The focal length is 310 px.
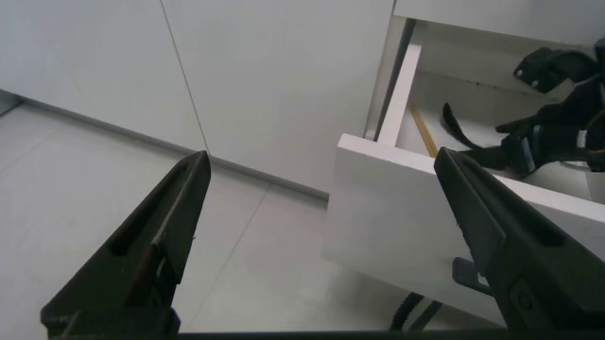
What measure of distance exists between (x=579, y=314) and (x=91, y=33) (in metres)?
0.790

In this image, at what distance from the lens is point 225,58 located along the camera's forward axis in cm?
52.8

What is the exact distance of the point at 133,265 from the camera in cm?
7.2

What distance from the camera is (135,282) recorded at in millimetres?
69

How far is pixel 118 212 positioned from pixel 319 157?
55.8 centimetres

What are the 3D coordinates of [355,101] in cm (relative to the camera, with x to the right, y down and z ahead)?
(9.2, -11.8, 49.0)

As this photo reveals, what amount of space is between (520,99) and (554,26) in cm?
26.7

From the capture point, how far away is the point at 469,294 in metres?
0.350

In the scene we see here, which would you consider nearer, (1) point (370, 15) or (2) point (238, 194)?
(1) point (370, 15)

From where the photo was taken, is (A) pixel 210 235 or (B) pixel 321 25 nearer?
(B) pixel 321 25

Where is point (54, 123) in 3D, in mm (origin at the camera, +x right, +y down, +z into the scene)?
(-794, -170, 990)

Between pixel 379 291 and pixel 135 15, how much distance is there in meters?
0.742

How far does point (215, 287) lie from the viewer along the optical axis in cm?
69.7

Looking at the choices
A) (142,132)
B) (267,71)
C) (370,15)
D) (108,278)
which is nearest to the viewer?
(108,278)

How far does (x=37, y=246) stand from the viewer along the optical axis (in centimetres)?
73.6

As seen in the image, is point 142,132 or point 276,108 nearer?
point 276,108

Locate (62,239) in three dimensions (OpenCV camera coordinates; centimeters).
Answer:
(-57.9, 15.9, 74.9)

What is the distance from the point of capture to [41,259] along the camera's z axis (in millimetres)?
718

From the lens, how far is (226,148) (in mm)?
730

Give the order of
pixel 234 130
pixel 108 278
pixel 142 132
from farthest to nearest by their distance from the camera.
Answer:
1. pixel 142 132
2. pixel 234 130
3. pixel 108 278

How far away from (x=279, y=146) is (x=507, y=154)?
15.79 inches

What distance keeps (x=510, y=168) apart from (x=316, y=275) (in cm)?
46.4

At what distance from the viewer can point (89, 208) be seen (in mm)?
802
